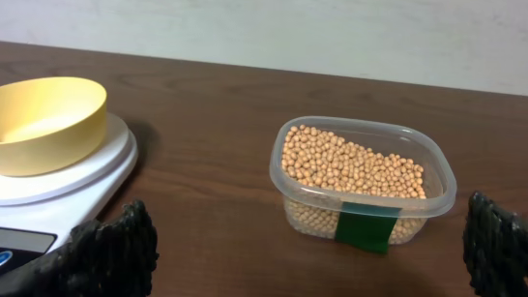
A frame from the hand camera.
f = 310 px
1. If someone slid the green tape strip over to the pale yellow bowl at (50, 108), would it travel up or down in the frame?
Up
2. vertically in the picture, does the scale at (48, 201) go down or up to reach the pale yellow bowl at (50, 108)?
Up
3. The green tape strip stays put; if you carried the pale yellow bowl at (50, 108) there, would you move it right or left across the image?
Right
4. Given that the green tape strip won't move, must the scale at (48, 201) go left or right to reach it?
Right
